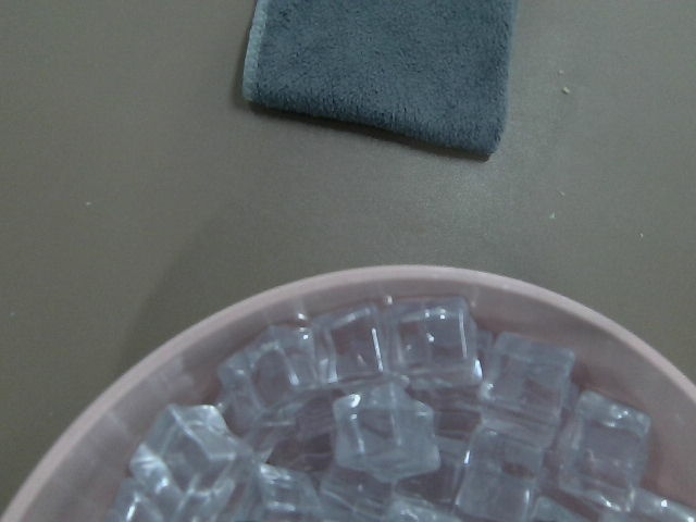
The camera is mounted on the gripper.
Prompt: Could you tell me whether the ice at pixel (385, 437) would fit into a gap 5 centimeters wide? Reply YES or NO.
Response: YES.

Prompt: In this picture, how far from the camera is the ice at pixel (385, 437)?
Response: Estimated at 15.1 centimeters.

